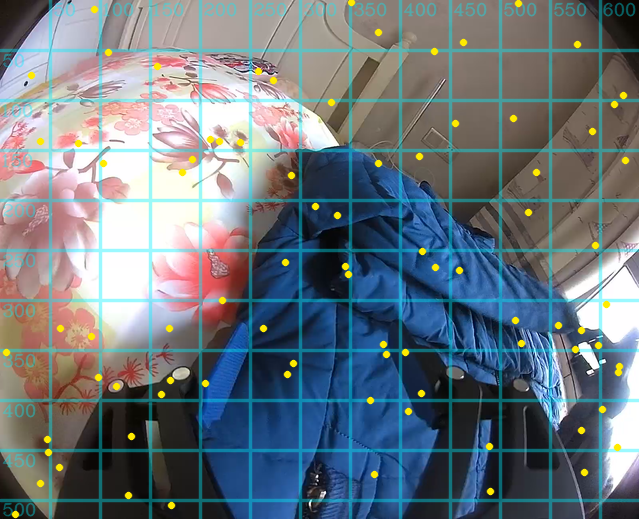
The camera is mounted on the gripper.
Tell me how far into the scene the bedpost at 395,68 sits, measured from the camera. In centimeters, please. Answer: roughly 70.9 cm
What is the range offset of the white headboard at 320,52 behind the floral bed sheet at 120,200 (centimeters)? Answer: roughly 62.0 cm
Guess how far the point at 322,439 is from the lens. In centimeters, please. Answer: roughly 10.0 cm
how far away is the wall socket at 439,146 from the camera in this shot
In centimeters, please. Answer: roughly 92.4 cm
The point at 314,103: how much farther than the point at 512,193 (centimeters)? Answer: roughly 15.8 cm
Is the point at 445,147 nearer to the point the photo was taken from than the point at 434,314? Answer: nope
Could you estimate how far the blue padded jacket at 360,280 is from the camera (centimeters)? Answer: roughly 14.6 cm
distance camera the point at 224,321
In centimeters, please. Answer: roughly 13.5 cm
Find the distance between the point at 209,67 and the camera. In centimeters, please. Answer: roughly 23.6 cm
